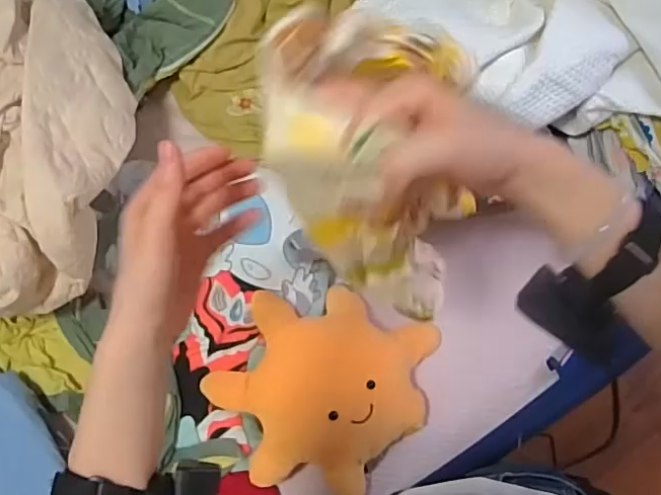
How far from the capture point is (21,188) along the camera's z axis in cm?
82.2

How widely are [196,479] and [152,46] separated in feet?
2.770

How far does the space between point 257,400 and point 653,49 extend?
80.7cm

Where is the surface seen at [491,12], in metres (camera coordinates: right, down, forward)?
(0.254, -0.352, 0.884)

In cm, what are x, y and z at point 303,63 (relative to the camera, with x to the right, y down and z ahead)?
(-1.5, -11.1, 36.7)

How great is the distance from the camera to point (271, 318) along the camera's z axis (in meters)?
0.880

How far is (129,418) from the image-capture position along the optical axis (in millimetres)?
369

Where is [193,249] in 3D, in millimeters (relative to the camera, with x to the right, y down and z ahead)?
(-100, 2, 448)

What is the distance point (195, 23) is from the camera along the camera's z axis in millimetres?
990

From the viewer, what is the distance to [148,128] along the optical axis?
1121 mm

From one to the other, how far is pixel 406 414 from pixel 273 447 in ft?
0.633

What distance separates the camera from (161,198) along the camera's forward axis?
14.32 inches

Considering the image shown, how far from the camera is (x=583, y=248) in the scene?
355 millimetres

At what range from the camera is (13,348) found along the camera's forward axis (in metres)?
0.980

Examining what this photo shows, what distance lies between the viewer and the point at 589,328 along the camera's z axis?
0.376m
